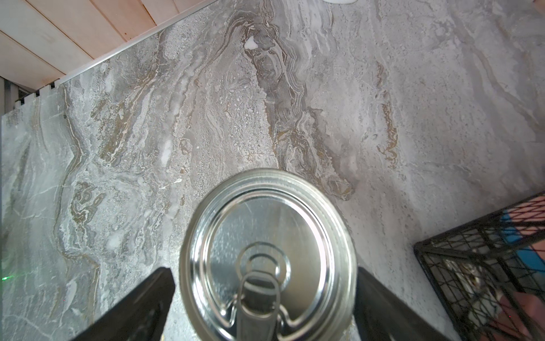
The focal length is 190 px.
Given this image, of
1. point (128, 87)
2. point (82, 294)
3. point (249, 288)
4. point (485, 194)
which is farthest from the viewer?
point (128, 87)

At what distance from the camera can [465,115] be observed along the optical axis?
19.9 centimetres

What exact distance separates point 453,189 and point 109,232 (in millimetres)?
371

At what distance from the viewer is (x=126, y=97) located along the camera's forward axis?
0.274 meters

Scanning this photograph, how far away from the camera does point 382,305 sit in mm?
74

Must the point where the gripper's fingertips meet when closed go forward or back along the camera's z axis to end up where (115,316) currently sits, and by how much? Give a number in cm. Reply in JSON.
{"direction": "back", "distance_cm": 2.7}

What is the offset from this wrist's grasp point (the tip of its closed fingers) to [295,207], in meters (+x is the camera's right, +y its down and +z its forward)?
(0.017, -0.032, 0.004)

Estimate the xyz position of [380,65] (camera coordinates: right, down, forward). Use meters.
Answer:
(0.142, -0.114, 0.228)

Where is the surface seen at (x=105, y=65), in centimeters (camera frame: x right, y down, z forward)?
(-24.3, -14.8, 29.6)

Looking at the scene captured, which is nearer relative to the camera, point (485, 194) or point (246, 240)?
point (246, 240)

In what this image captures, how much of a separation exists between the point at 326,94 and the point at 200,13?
23.1cm

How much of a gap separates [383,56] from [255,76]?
158 mm

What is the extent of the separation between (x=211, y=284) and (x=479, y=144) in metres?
0.272

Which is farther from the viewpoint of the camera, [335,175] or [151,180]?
[151,180]

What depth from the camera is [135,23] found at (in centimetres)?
32.2

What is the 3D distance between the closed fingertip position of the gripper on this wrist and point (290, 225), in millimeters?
27

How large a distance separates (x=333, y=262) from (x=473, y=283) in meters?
0.167

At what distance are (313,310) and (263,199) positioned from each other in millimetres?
53

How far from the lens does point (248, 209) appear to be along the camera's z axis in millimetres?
101

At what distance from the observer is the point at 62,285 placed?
21.8cm

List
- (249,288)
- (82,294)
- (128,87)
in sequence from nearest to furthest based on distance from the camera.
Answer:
(249,288)
(82,294)
(128,87)

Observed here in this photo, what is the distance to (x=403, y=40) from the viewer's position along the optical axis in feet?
0.758

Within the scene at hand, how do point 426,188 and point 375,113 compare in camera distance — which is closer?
point 426,188

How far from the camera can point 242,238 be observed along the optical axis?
0.323 feet

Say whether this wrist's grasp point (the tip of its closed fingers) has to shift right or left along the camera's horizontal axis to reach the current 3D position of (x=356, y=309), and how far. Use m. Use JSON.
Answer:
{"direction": "right", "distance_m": 0.045}

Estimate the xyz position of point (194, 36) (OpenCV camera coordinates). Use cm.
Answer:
(-10.0, -18.3, 28.3)

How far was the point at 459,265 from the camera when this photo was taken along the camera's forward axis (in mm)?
165
